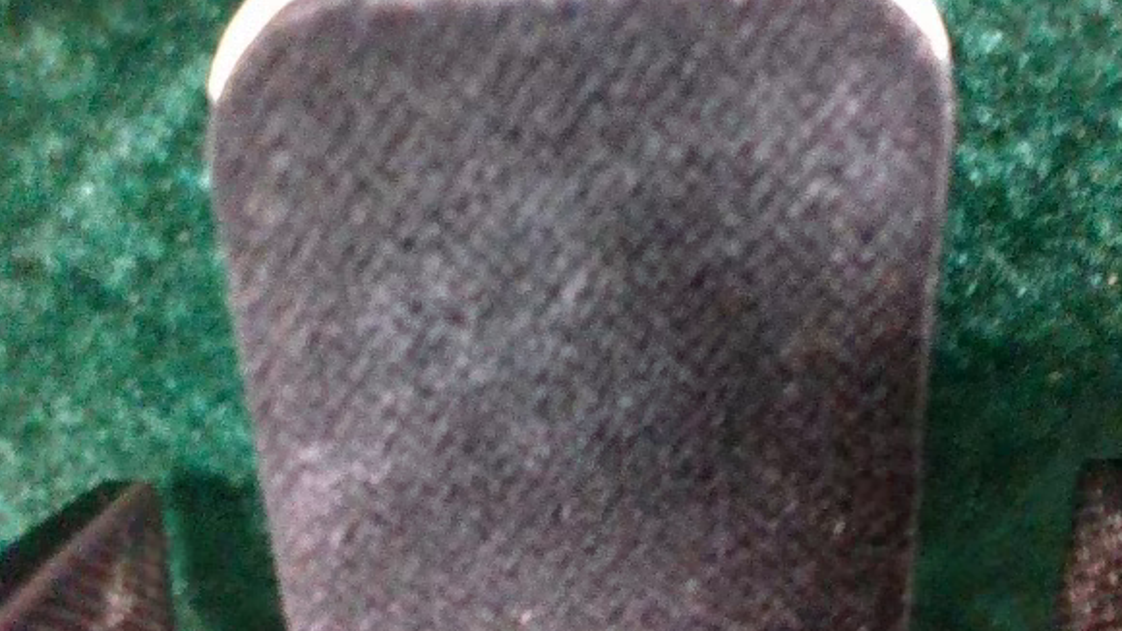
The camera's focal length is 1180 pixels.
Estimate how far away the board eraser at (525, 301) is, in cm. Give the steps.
Actual size ≈ 5.2 cm
Edge pixels: (231, 301), (933, 301)
Size in pixels = 933 - 231 = 702 px
Distance = focal length × actual size / size in pixels = 1180 × 5.2 / 702 = 8.7 cm
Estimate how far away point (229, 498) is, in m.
0.130
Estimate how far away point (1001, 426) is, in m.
0.128
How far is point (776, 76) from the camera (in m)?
0.082
